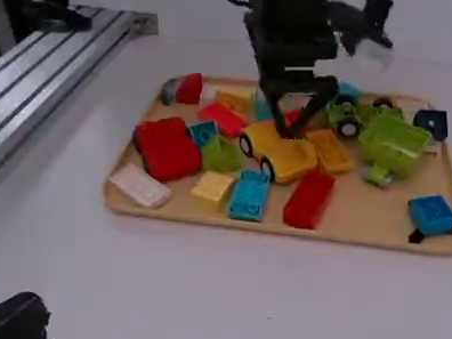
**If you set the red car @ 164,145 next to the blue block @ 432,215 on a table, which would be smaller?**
the blue block

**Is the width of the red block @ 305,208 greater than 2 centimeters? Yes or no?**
yes

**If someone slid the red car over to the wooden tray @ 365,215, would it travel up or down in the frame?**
down

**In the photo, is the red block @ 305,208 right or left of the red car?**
right

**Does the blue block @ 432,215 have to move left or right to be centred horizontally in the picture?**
left

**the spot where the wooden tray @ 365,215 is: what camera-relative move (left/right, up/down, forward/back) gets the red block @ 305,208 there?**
right 6.5 centimeters; down 1.0 centimeters; forward 2.2 centimeters

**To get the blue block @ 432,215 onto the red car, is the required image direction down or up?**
up

